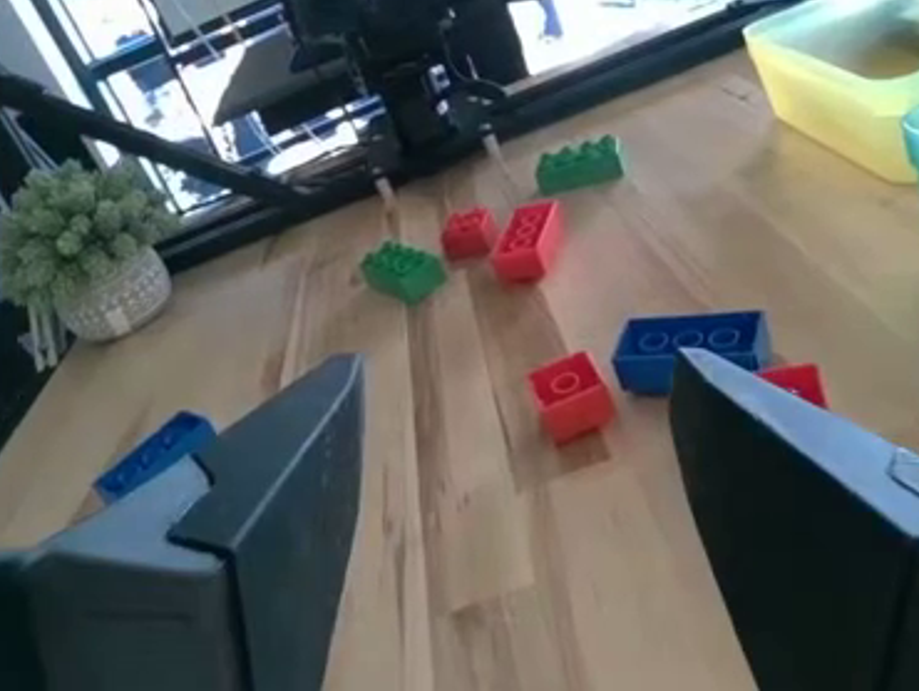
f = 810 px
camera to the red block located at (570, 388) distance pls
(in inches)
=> ~14.7 inches.
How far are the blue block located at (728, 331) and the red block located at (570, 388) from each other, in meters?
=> ~0.076 meters.
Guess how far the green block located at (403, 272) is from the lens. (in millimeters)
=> ~545 millimeters.
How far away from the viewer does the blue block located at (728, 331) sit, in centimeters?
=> ~35.9 centimeters.
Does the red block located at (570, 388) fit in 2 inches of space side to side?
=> Yes.
